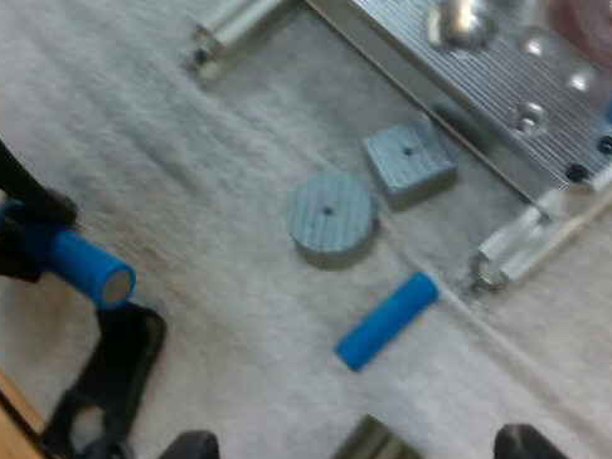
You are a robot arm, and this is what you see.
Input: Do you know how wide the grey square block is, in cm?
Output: 4.3 centimetres
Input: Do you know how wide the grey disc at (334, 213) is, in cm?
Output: 4.6 centimetres
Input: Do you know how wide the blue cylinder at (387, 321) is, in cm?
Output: 1.7 centimetres
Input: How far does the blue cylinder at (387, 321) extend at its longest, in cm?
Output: 6.4 centimetres
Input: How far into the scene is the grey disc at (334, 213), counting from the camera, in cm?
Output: 41.9 centimetres
